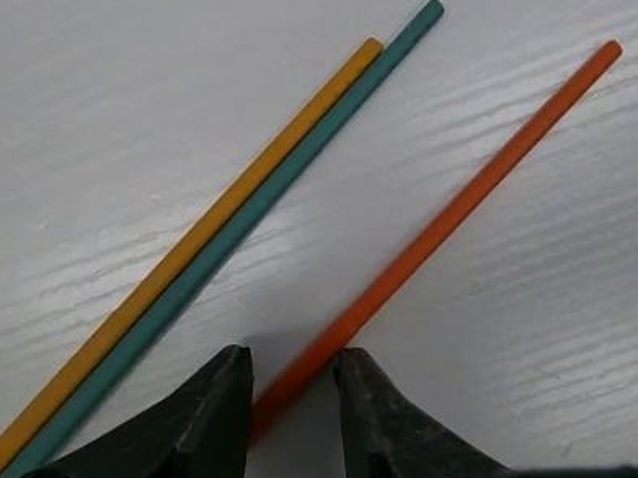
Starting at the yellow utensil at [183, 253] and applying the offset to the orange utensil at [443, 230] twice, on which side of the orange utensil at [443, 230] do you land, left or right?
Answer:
right
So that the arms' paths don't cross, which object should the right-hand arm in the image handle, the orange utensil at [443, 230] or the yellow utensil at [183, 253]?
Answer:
the orange utensil
